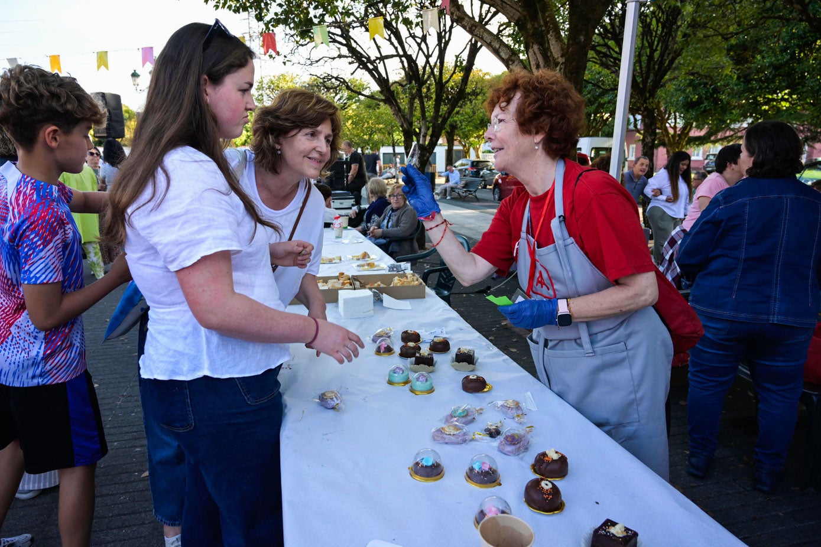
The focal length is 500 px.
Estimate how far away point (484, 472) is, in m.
1.287
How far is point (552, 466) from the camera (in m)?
1.301
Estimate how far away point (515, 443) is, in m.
1.431
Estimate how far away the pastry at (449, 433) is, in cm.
148.6
